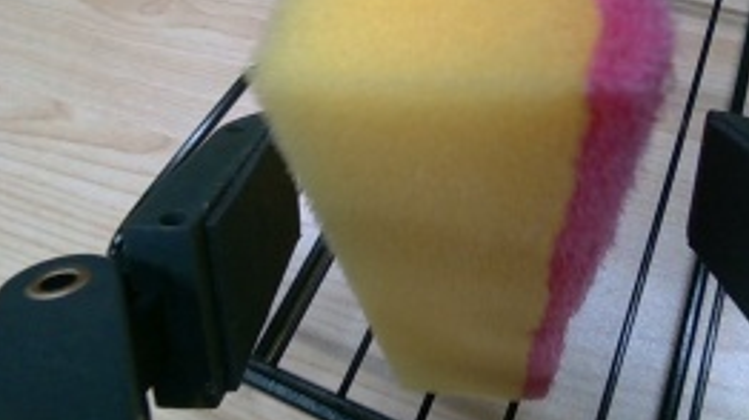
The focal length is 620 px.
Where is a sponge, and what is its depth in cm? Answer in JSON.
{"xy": [461, 72], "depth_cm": 4.4}
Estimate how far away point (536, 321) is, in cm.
8.0
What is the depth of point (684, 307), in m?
0.173
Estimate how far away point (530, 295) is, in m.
0.072
